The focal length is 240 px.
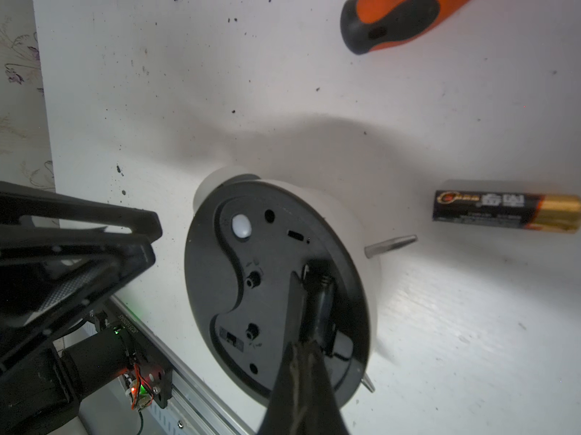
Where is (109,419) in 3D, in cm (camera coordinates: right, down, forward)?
(-35.3, 36.8, 49.0)

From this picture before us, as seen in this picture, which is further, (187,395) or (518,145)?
(187,395)

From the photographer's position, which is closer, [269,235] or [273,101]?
[269,235]

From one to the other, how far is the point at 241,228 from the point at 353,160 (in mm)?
74

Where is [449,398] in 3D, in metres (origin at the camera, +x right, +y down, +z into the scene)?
(0.089, 0.094, 0.135)

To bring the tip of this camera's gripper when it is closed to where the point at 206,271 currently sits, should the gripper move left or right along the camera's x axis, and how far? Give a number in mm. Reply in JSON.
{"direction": "left", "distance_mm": 53}

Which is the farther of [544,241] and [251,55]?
[251,55]

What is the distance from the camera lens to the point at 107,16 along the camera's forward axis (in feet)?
0.860

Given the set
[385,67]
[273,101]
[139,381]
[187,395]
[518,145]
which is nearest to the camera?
[518,145]

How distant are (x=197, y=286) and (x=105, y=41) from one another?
0.949 feet

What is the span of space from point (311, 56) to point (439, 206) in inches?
4.25

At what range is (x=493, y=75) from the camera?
103mm

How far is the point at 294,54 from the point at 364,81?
5.0 centimetres

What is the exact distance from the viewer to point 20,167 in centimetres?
43.9

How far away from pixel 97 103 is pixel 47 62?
6.28 inches

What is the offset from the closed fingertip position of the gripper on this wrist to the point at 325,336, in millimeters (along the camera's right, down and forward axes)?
(12, -1, 11)

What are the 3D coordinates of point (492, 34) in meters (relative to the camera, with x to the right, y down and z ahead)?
(0.086, -0.073, 0.101)

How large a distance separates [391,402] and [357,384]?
0.222 feet

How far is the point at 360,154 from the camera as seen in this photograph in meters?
0.139

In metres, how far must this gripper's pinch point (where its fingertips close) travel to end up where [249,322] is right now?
0.052

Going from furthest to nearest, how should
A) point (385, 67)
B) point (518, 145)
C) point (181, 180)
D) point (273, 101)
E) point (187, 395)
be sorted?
point (187, 395)
point (181, 180)
point (273, 101)
point (385, 67)
point (518, 145)

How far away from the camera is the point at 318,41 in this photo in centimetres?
14.2

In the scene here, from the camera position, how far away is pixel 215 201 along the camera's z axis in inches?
5.39

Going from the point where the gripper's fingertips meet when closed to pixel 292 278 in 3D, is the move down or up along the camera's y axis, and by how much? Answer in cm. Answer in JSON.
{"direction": "up", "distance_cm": 2.4}

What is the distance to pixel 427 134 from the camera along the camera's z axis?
120 millimetres

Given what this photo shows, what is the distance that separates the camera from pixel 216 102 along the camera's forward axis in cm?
19.4

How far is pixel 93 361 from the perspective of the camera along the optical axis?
312 millimetres
